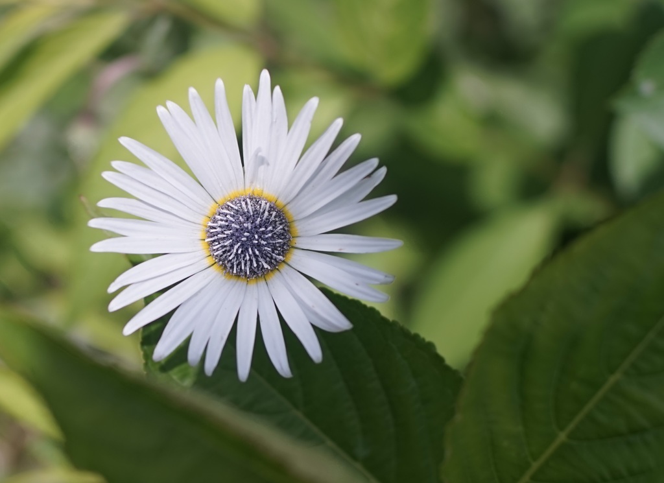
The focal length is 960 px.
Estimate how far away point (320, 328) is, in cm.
14.2
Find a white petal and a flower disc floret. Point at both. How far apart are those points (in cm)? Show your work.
White petal: pixel (261, 134), depth: about 15.4 cm
Flower disc floret: pixel (248, 236), depth: about 16.9 cm
Offset across the image: about 1.7 cm
Depth offset = 16.9 - 15.4 = 1.5 cm
Total distance = sqrt(offset across the image^2 + depth offset^2) = sqrt(1.7^2 + 1.5^2) = 2.3 cm
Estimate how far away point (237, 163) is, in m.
0.161
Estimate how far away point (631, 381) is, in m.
0.127
